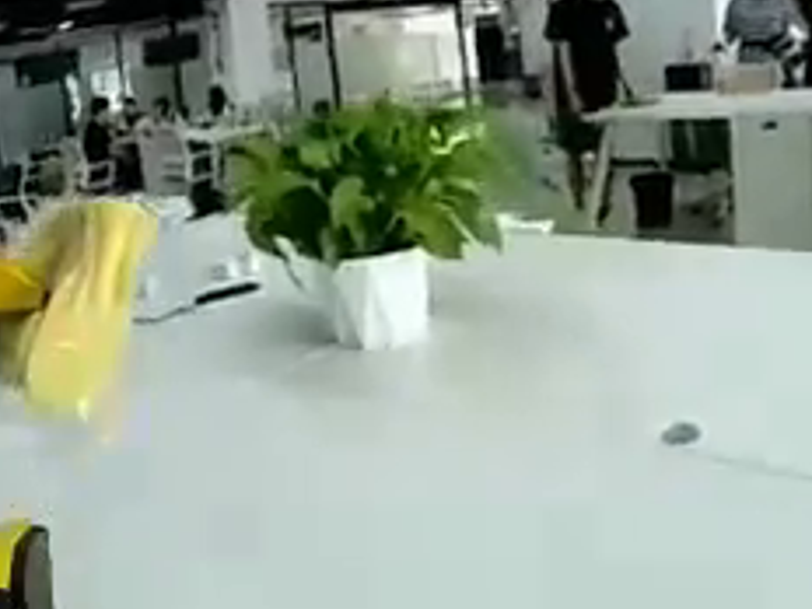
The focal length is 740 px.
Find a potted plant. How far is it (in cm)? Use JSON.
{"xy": [358, 190], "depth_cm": 82.2}
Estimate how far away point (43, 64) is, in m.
5.216
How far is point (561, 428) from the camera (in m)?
0.685
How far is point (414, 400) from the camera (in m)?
0.782
